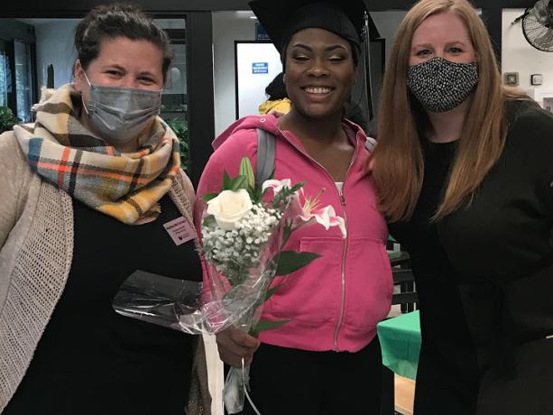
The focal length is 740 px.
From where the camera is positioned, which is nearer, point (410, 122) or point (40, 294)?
point (40, 294)

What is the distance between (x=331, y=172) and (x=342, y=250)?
0.24 metres

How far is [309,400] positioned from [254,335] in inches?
13.9

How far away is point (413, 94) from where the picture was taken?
6.55 feet

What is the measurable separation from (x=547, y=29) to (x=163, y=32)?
5.38 m

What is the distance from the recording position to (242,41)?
806cm

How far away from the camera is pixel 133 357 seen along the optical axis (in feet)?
5.72

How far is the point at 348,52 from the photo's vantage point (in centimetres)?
211

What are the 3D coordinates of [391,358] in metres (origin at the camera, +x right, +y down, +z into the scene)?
(0.44, 0.57, 2.81)

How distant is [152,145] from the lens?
1.89m

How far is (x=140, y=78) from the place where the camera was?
1816 millimetres

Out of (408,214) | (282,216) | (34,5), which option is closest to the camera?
(282,216)

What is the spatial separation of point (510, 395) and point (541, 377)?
0.29 ft

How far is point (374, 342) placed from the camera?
207 centimetres

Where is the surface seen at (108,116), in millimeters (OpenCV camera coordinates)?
(-395, -214, 1773)

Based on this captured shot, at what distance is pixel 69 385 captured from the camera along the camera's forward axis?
1.68 meters

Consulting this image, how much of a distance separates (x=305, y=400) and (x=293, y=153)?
66cm

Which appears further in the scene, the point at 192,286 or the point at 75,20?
the point at 75,20

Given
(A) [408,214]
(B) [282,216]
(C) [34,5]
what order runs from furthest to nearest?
(C) [34,5]
(A) [408,214]
(B) [282,216]

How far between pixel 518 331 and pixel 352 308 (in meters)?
0.42

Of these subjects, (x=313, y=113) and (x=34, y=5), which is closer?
(x=313, y=113)

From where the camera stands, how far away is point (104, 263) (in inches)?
66.6

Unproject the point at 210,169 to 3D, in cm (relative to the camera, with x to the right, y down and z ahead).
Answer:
(-18, -10, 203)
